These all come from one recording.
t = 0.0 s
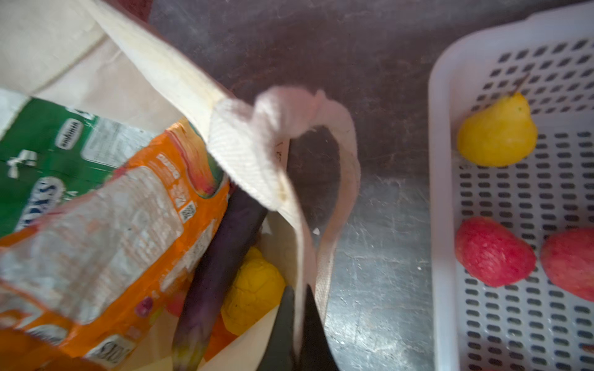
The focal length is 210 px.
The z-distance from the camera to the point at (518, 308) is 203mm.
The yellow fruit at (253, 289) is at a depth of 199mm.
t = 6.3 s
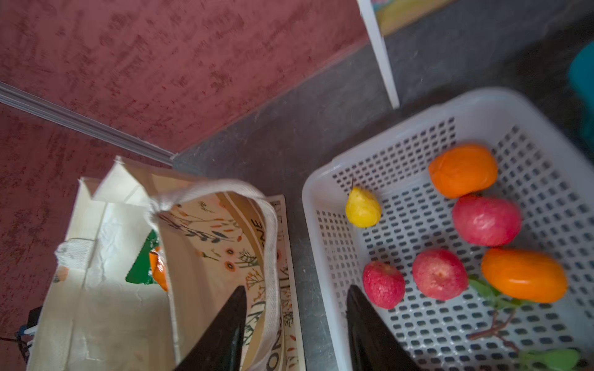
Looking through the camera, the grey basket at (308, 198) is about 317mm away.
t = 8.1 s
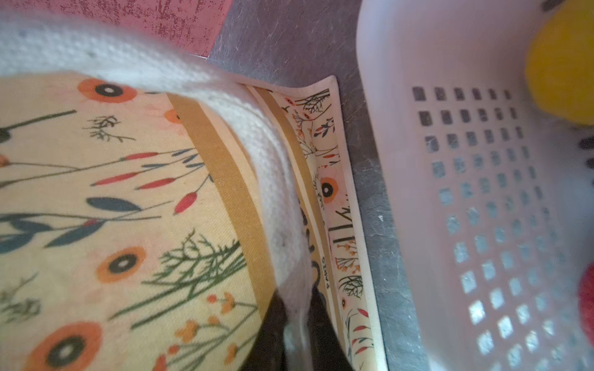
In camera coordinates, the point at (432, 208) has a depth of 79mm.
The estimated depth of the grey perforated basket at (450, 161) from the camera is 88mm.
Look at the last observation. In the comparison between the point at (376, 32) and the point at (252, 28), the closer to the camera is the point at (376, 32).
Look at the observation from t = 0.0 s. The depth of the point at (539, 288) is 198mm.
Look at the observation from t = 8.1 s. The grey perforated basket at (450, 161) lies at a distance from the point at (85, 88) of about 170mm.
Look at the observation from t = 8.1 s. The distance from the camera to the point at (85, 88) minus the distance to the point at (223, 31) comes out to -404mm.
